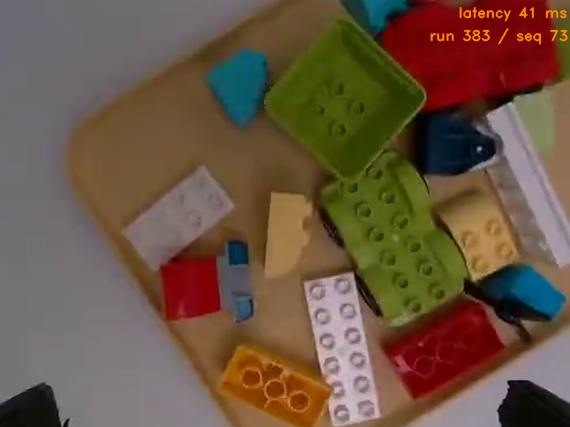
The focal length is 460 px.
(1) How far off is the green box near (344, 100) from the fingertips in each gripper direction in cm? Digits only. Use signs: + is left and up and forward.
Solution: [-3.5, +3.1, +19.9]
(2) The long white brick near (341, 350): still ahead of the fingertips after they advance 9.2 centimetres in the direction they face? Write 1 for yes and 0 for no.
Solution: 1
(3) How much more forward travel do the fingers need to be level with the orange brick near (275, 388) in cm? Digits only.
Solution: 13.9
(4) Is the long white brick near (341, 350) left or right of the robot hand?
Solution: right
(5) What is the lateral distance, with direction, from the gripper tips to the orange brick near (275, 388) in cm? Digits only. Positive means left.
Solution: +0.4
